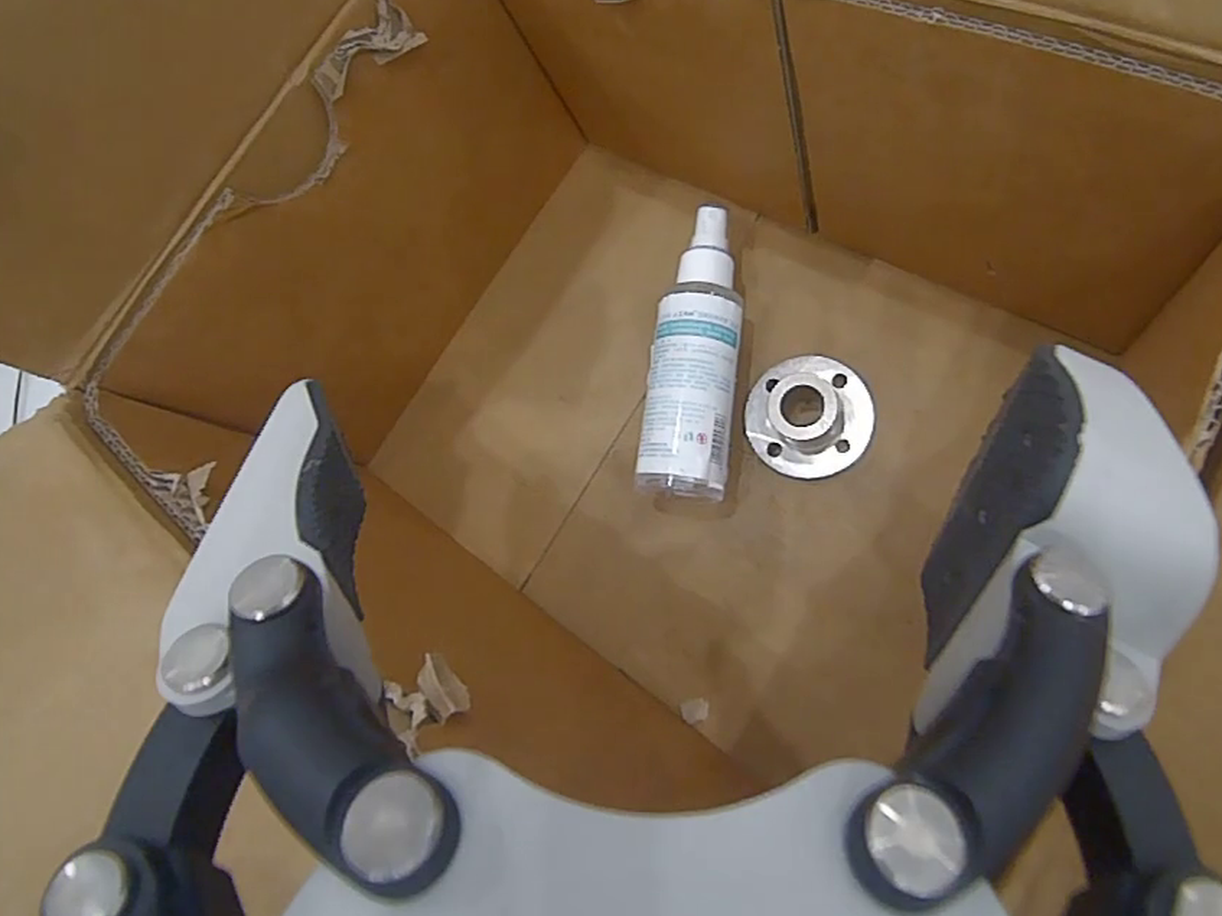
(1) What is the camera-frame offset (left/right, up/down, forward/back) of the small spray bottle seen at (691, 382) relative to the round metal flange seen at (810, 411)? Measure in metres. Count left and down and forward as positive.
Solution: (0.054, -0.014, -0.016)
(2) Quick one: the small spray bottle seen at (691, 382) narrower than 0.056 metres?
Solution: Yes
